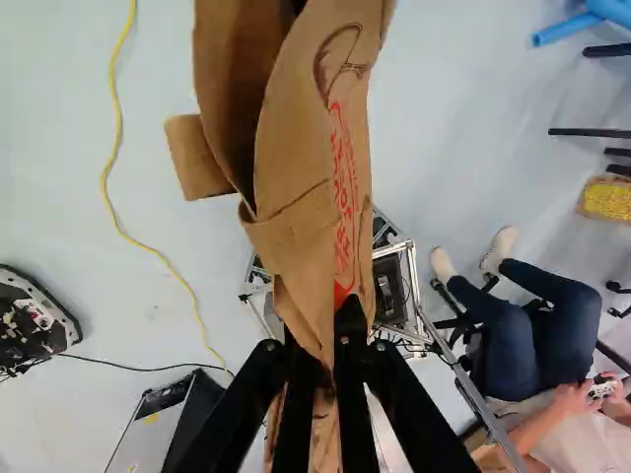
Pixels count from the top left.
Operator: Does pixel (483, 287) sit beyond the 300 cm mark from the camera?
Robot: nope
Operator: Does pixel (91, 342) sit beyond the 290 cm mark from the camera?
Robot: nope
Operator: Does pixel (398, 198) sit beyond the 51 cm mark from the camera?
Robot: yep
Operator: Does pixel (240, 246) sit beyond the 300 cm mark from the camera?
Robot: nope
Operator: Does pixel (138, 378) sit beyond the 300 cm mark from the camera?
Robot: nope
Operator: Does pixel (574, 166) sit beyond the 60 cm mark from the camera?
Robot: yep
